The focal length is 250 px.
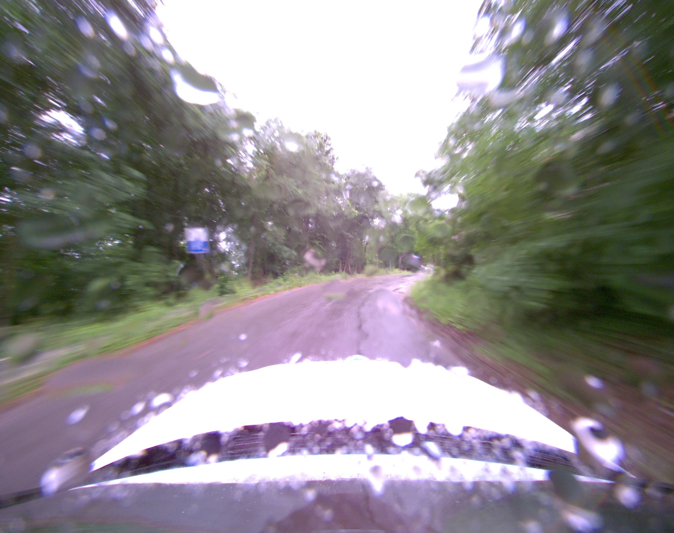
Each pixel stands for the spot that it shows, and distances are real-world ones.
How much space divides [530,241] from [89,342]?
7.58 meters

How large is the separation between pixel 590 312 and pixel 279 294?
11972 mm

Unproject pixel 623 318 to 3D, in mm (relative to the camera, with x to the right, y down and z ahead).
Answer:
(3825, 717, 3428)

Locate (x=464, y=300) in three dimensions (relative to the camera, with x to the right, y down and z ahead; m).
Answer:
(3.44, 1.00, 7.11)

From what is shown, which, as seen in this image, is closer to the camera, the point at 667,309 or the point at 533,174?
the point at 667,309

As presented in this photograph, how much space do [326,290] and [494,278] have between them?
39.4 feet

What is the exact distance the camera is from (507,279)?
3.95 metres

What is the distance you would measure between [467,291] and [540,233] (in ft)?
11.0

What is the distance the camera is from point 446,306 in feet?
23.0

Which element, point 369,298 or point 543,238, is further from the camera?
point 369,298

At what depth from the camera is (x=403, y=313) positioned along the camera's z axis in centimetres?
816

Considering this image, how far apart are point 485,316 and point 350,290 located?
10756 mm

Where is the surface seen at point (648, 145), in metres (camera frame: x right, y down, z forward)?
(2.58, -0.99, 2.12)

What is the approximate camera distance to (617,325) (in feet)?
11.2

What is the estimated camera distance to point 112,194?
26.5 feet

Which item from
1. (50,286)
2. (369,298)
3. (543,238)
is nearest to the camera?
(543,238)

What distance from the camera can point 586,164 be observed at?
3.61m

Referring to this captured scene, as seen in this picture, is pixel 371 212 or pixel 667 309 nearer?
pixel 667 309

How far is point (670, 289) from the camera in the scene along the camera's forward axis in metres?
2.57

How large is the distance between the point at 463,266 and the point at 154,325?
9703mm

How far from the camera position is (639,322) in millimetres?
3225

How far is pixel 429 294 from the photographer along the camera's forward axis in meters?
9.10

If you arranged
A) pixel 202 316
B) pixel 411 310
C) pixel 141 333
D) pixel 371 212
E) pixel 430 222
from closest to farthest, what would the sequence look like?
1. pixel 141 333
2. pixel 202 316
3. pixel 411 310
4. pixel 430 222
5. pixel 371 212
